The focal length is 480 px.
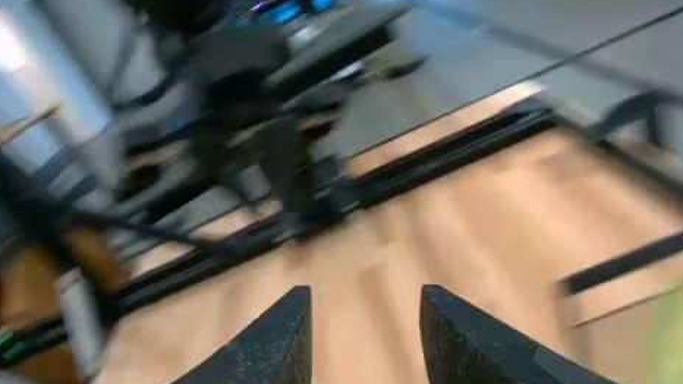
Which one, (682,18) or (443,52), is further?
(443,52)

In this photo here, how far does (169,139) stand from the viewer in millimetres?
355

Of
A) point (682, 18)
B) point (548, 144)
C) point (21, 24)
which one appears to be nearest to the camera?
point (548, 144)

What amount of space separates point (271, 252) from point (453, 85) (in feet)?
9.158

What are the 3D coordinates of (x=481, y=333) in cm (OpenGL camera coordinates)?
(2.3, -2.4, -7.9)

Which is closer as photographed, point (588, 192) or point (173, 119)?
point (173, 119)

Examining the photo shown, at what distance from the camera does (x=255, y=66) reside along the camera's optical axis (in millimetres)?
355

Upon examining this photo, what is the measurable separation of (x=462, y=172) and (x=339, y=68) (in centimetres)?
47.9

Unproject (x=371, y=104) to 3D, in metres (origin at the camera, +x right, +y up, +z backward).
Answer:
(0.219, 0.639, -3.576)

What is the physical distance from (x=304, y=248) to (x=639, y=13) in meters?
3.198

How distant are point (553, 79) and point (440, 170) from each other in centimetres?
239.3

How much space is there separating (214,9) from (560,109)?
1.668ft

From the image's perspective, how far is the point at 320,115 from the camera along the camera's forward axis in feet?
1.376

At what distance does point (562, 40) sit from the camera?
10.355 feet

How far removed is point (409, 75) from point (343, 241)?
3289 mm

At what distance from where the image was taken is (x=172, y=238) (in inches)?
26.77

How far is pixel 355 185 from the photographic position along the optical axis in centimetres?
73.5

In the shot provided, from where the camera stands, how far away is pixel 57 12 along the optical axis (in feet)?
15.267

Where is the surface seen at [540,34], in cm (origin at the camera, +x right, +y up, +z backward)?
(136.7, 108.0, -337.4)

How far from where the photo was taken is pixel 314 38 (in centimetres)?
116.4

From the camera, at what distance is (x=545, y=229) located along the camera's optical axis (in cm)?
52.3

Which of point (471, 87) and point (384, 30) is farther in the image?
point (471, 87)

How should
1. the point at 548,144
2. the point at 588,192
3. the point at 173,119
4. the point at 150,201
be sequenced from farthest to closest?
1. the point at 150,201
2. the point at 548,144
3. the point at 588,192
4. the point at 173,119
